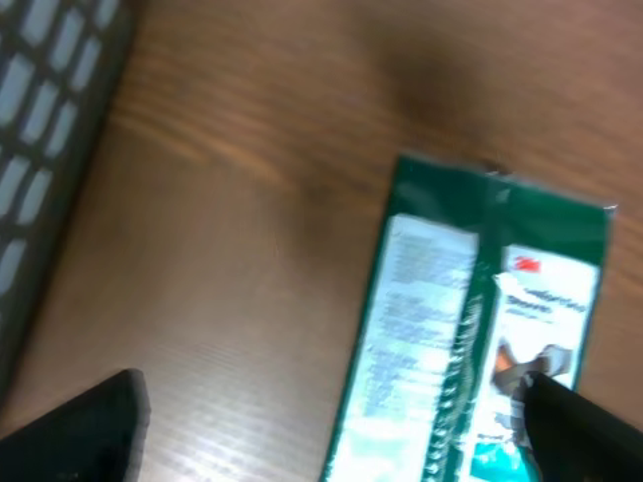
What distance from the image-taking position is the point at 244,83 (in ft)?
0.905

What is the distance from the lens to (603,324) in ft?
0.865

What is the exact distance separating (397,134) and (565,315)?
148mm

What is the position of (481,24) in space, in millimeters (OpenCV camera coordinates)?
(107, -144, 287)

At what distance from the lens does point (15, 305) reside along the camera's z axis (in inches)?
8.88

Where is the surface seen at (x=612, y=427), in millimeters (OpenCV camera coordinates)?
(46, 30, 67)

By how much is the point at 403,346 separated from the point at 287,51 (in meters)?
0.197

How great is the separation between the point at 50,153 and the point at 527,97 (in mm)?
280

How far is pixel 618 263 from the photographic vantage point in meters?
0.269

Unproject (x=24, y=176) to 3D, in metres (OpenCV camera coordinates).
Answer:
(-0.134, -0.029, 0.197)

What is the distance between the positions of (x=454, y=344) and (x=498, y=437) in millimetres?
55

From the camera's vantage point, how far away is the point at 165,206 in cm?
26.4

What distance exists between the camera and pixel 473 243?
0.253 m

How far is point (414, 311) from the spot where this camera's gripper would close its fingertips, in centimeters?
16.2

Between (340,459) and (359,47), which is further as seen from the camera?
(359,47)

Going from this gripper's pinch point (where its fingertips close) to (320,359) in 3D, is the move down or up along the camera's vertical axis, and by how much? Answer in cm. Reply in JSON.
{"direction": "down", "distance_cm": 3.6}

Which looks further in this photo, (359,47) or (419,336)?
(359,47)

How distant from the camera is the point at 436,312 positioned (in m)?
0.248

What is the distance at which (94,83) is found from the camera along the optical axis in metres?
0.237

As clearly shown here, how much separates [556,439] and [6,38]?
0.210 meters

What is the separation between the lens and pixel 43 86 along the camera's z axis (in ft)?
0.622

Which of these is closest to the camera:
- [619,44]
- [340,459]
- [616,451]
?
[616,451]

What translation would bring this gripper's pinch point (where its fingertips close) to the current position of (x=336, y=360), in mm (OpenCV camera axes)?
(9, 37, 161)

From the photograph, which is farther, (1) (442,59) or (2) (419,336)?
(1) (442,59)

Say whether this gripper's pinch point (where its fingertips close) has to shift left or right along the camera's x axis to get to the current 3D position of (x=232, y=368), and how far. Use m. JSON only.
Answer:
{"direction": "left", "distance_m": 0.052}

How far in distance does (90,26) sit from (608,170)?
31.2 cm

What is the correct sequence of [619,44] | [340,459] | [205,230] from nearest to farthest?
[340,459] → [205,230] → [619,44]
